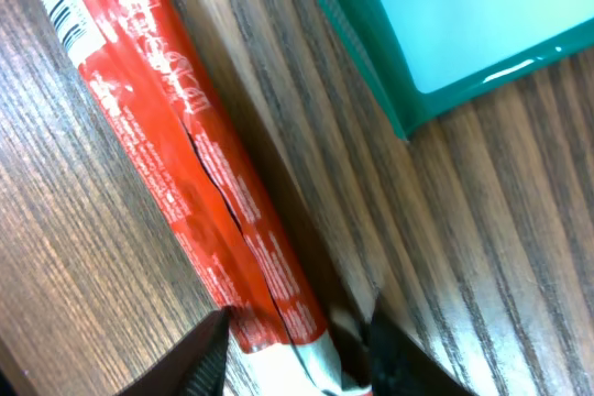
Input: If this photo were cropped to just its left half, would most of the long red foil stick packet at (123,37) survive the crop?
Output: yes
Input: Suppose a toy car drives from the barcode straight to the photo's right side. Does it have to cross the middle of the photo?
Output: yes
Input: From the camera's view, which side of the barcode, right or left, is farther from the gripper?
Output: left
